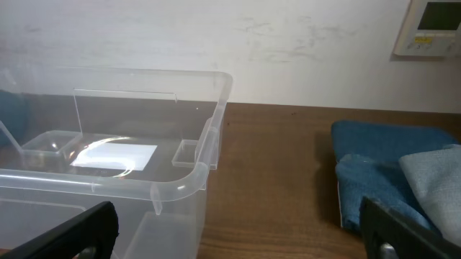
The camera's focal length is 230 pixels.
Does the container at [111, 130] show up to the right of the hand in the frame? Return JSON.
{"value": false}

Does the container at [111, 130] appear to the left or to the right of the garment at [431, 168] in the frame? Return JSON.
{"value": "left"}

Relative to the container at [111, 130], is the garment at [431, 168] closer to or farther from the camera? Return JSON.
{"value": "closer"}

